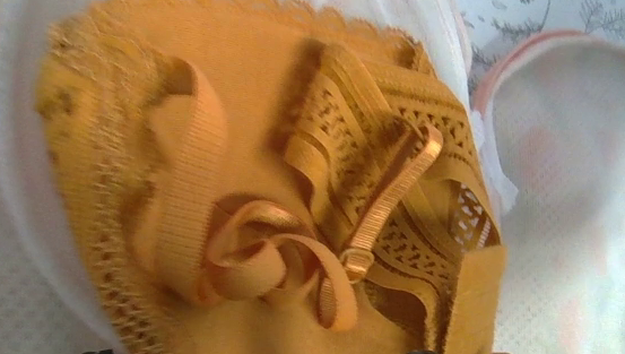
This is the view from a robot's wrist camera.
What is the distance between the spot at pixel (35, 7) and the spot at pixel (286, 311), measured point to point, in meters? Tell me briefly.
Around 0.09 m, point to point.

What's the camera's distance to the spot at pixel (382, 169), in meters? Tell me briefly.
Maybe 0.14 m.

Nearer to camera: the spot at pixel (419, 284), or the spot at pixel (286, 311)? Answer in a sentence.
The spot at pixel (286, 311) is closer.

